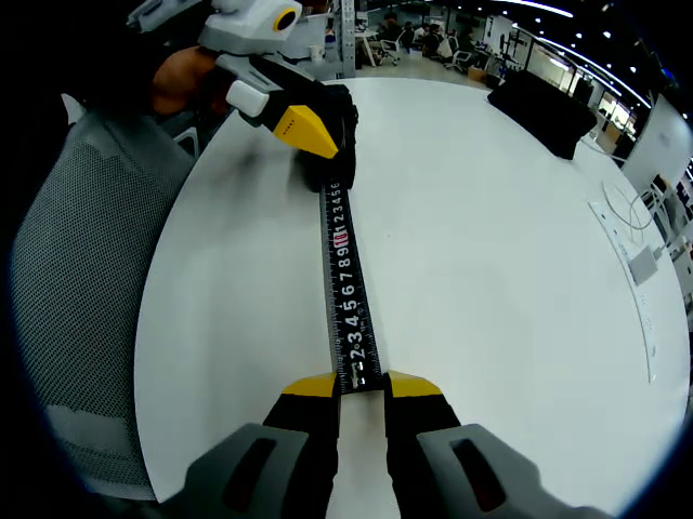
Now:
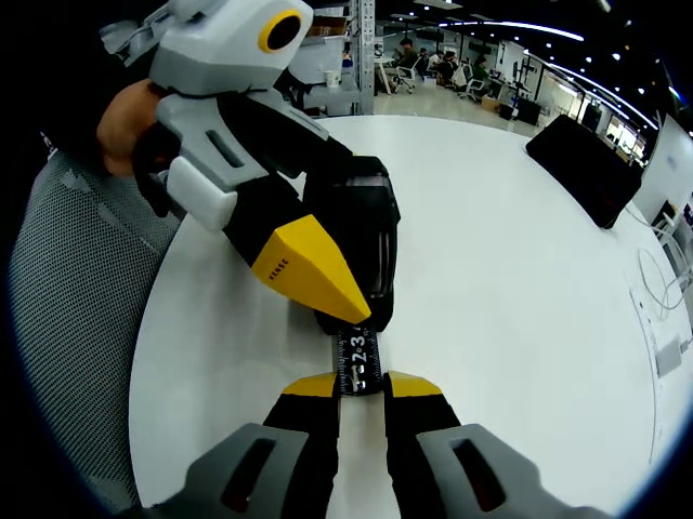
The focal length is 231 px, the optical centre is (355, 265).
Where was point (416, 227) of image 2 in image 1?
[380, 139]
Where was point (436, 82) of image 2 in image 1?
[422, 54]
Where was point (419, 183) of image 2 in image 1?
[385, 117]
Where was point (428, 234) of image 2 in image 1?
[389, 142]
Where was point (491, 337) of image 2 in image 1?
[438, 195]
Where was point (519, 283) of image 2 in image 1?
[463, 170]
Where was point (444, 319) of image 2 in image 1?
[400, 183]
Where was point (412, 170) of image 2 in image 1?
[380, 110]
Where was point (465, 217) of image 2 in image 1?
[419, 134]
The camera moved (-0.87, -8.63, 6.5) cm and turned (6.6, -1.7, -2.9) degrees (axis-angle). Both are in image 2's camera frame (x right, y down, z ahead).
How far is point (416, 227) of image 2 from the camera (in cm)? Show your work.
Same point in image 1: (380, 139)
Lens distortion: too large to triangulate
Estimated depth ~ 19.3 cm
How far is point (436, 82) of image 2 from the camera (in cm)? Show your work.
Same point in image 1: (422, 54)
Lens distortion: too large to triangulate
Estimated depth ~ 358.7 cm
